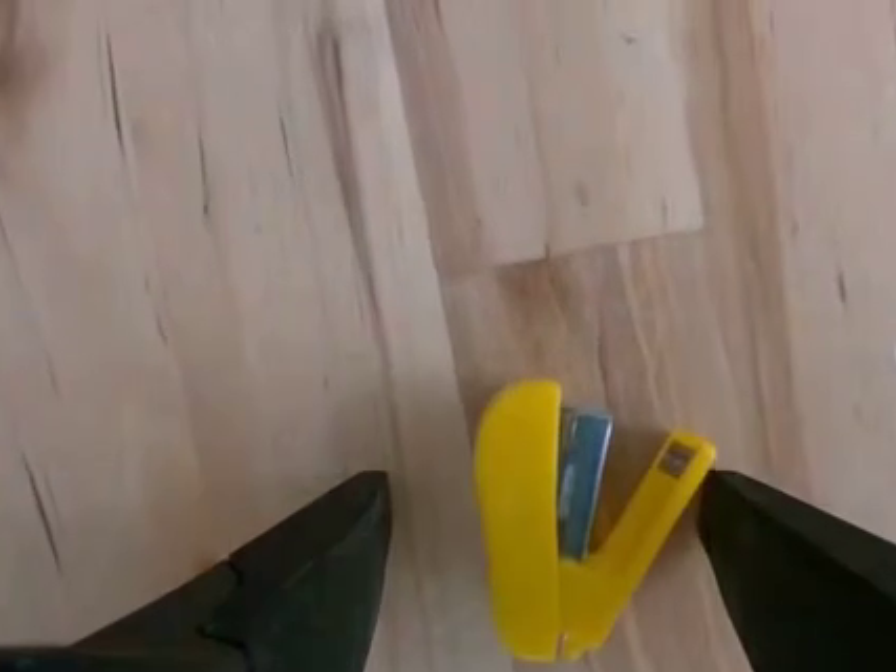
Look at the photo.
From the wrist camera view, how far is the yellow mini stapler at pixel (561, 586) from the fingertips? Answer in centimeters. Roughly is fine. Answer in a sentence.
The gap between the jaw tips and the yellow mini stapler at pixel (561, 586) is about 2 cm.
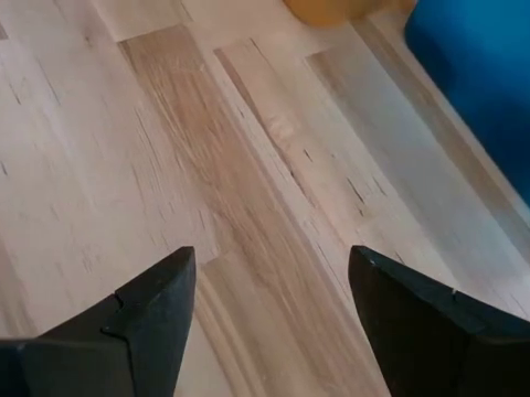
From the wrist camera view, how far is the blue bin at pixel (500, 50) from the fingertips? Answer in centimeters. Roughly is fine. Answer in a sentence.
The gap between the jaw tips and the blue bin at pixel (500, 50) is about 17 cm.
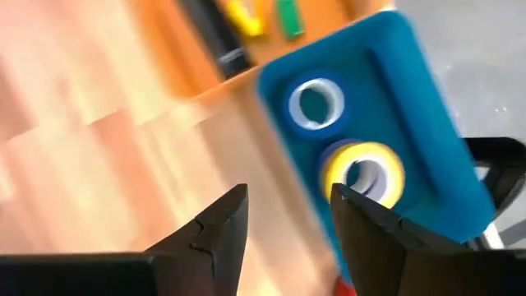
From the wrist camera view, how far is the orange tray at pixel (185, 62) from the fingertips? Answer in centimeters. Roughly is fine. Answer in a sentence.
The gap between the jaw tips and the orange tray at pixel (185, 62) is about 19 cm.
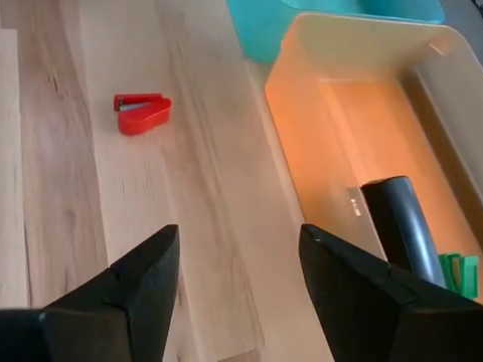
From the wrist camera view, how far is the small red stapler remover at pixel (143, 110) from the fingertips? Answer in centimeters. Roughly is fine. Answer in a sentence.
The gap between the jaw tips and the small red stapler remover at pixel (143, 110) is about 14 cm.
